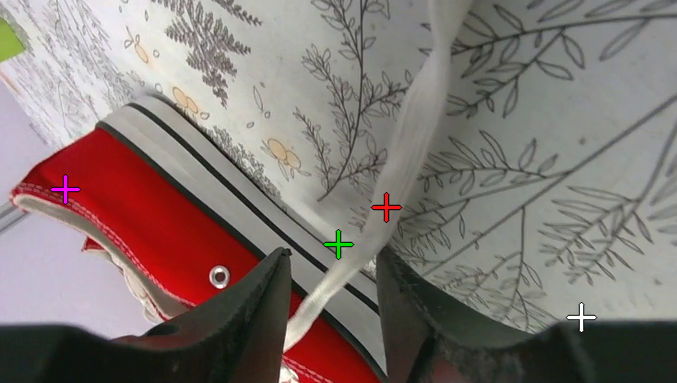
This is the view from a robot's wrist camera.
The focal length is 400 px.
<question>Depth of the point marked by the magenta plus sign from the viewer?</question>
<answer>172 millimeters</answer>
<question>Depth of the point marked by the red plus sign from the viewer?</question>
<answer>124 millimeters</answer>
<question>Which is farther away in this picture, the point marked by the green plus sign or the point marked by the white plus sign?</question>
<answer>the point marked by the green plus sign</answer>
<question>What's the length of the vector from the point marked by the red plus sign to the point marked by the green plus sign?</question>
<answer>53 millimeters</answer>
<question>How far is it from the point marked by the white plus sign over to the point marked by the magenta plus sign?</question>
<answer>199 millimeters</answer>
